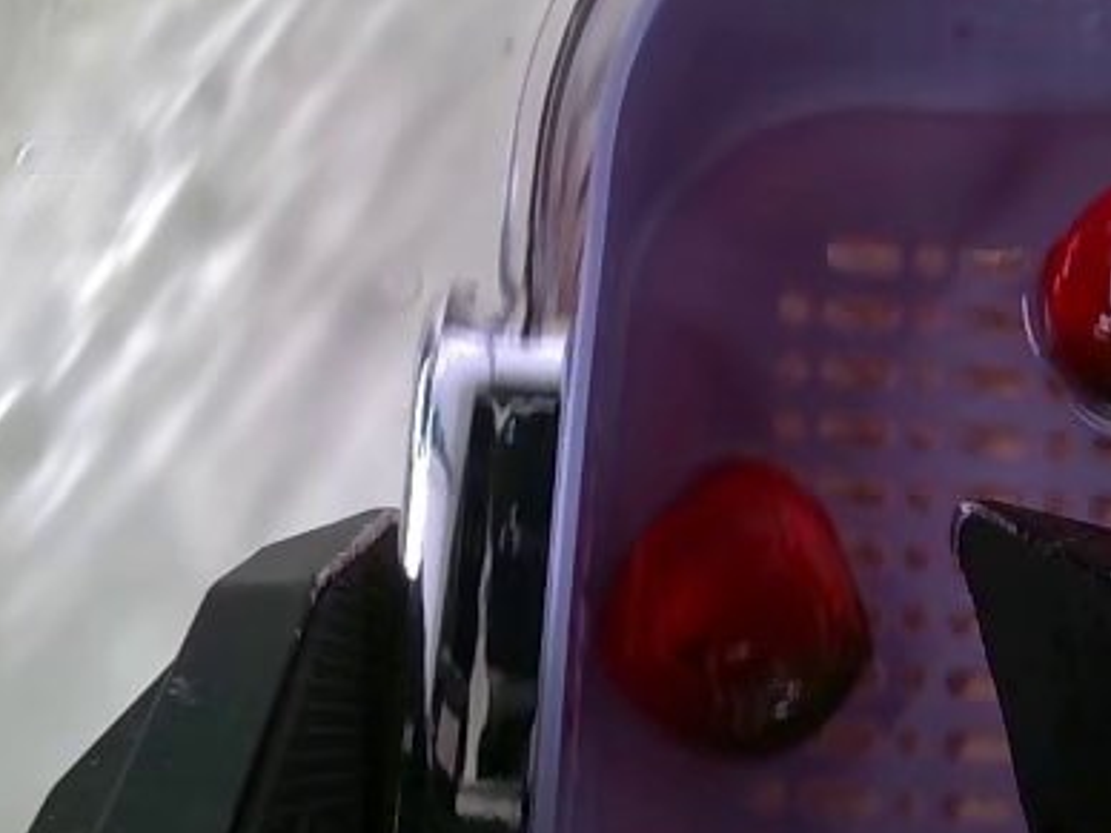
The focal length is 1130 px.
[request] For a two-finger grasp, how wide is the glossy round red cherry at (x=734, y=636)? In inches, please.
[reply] 1.1 inches
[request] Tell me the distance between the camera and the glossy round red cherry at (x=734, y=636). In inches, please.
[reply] 4.6 inches
